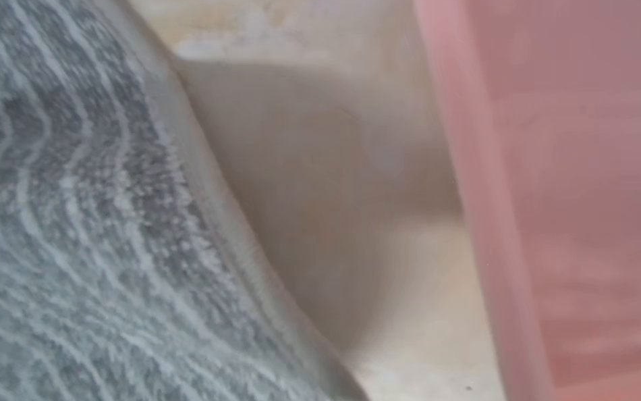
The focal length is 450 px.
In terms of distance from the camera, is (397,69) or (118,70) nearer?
(397,69)

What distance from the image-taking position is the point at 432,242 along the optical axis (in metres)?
0.143

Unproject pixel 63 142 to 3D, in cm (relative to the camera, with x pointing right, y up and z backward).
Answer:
(-8.0, 1.8, -16.0)

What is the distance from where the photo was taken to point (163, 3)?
0.495 feet

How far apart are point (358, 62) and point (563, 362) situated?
109 millimetres

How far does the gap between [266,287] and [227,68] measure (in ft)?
0.219

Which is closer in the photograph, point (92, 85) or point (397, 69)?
point (397, 69)

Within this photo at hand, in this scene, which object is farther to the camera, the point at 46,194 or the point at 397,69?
the point at 46,194

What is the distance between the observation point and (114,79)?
157 mm

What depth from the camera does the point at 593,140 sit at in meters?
0.122

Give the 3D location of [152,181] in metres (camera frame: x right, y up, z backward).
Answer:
(-0.051, 0.006, -0.155)

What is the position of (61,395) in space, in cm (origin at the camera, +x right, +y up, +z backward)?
(-8.1, -5.7, -17.1)

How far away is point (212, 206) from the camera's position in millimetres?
154

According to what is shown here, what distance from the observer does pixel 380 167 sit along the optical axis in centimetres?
14.3

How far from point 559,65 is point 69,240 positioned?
0.157 metres

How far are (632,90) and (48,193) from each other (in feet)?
0.590

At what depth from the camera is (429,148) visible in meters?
0.138

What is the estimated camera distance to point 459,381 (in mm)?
149

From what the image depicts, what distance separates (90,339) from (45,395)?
25 millimetres

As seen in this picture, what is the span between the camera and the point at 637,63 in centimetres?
11.4

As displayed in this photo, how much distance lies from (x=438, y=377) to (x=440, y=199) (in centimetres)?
5.5
